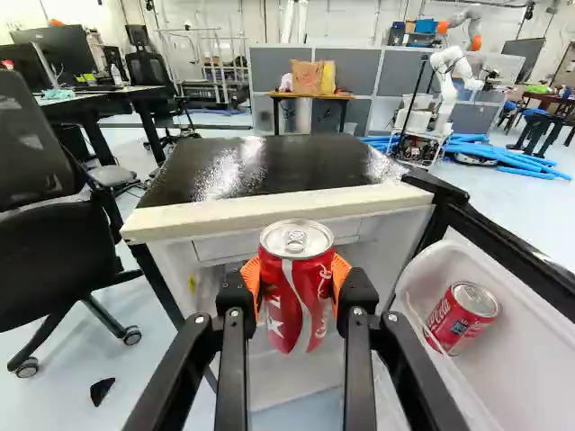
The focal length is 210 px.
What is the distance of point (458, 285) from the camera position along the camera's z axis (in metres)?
0.26

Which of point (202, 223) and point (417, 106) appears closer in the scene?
point (202, 223)

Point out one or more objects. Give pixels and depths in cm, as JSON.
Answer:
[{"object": "door shelf", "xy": [531, 345], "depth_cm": 20.0}, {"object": "mini fridge", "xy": [262, 164], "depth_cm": 41.6}, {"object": "red soda can", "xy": [312, 301], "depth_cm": 16.2}]

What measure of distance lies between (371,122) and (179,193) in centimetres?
339.1

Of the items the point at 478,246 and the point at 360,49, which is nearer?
the point at 478,246

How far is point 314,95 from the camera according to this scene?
2372 mm

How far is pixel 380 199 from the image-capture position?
1.004 ft

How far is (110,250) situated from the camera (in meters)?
0.71

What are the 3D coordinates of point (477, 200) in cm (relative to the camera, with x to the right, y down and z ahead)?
(179.1, -14.5, 193.7)

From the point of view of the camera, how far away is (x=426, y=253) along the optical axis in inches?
11.46

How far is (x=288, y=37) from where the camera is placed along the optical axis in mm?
3161

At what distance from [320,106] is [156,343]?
3.15 m

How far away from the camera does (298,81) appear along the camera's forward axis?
2338 mm

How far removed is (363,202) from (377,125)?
3.34 metres

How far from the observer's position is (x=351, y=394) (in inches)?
3.13

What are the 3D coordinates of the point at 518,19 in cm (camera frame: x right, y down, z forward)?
(647.9, -553.2, 553.6)

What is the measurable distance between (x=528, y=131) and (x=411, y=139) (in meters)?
1.86

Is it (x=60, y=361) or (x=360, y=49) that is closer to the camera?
(x=60, y=361)
